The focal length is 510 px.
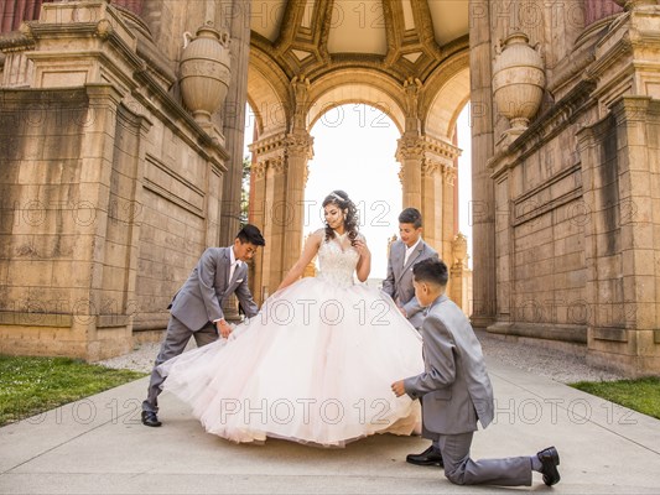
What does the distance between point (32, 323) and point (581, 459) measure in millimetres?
6924

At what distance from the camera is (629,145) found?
22.7 ft

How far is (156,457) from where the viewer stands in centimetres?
330

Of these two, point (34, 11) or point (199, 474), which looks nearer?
point (199, 474)

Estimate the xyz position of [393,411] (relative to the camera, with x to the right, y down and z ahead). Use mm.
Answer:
(426, 1104, 3430)

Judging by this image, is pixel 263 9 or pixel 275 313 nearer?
pixel 275 313

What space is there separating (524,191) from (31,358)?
35.0ft

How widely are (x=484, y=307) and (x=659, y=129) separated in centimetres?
965

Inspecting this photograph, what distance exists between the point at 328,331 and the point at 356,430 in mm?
723

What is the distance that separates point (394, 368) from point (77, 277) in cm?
547

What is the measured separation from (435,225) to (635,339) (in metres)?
24.1

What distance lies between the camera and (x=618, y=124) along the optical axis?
715 cm

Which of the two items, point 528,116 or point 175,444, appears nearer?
point 175,444

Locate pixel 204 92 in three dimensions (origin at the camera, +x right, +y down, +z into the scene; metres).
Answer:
(-3.14, -3.90, 12.90)

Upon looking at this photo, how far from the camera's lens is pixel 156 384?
4139mm

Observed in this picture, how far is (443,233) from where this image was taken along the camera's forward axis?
30.7 m

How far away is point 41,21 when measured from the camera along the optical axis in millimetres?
8456

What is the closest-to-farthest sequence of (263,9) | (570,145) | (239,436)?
(239,436)
(570,145)
(263,9)

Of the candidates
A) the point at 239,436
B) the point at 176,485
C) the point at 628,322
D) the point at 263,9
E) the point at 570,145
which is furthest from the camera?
the point at 263,9

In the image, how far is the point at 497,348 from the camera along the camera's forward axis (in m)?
11.1

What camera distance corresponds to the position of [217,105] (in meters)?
13.5

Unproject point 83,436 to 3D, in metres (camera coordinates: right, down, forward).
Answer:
(-1.79, 1.37, 3.76)

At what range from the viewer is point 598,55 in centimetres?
867
